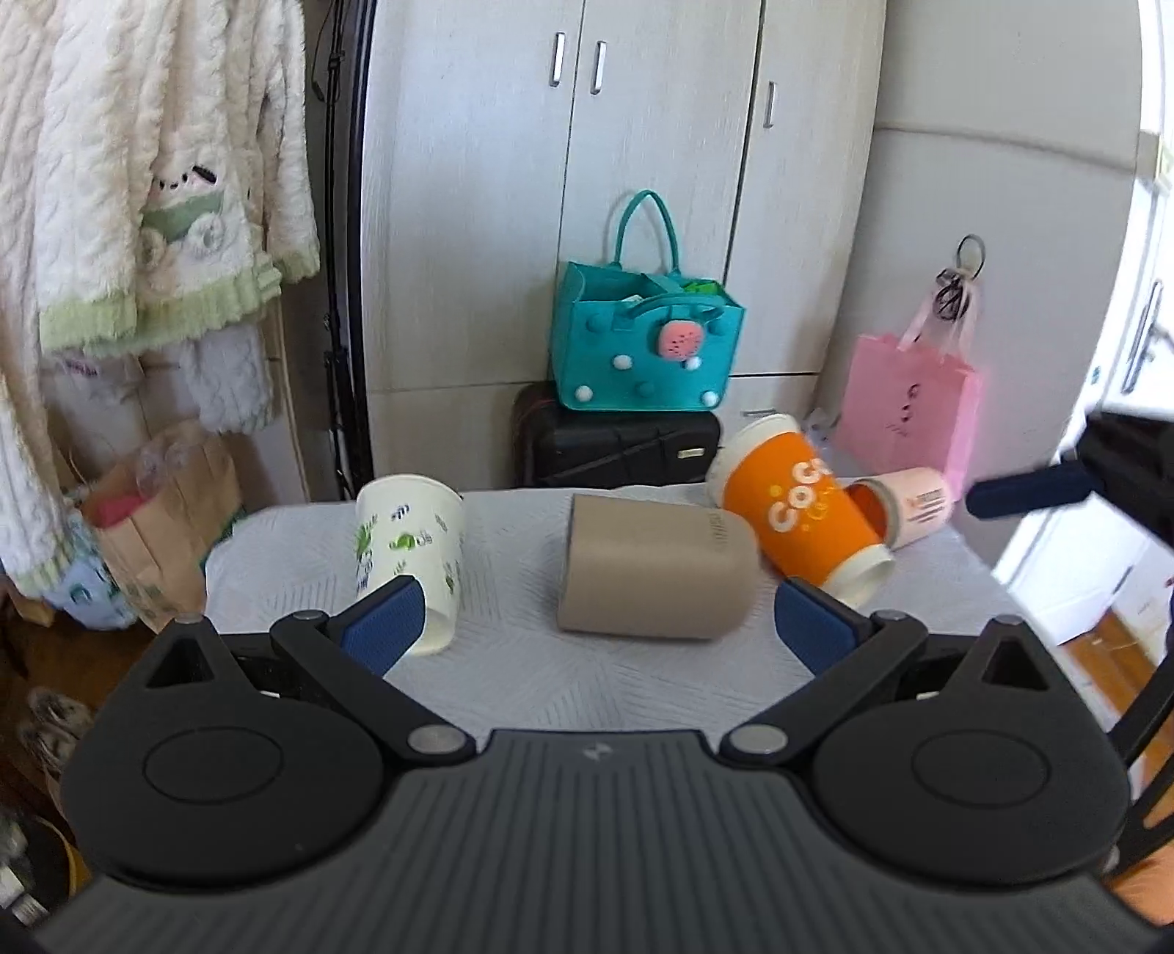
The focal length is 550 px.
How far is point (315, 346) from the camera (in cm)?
110.9
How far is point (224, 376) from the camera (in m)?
0.789
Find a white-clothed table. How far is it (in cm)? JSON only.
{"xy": [646, 683], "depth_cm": 28.0}
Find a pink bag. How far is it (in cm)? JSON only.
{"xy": [910, 401], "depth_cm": 93.4}
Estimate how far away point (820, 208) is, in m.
1.046
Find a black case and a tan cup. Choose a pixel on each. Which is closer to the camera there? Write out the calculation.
Black case: at (617, 445), depth ≈ 90.4 cm
Tan cup: at (654, 577), depth ≈ 27.4 cm
Compare the depths: 27.4 < 90.4
Closer: tan cup
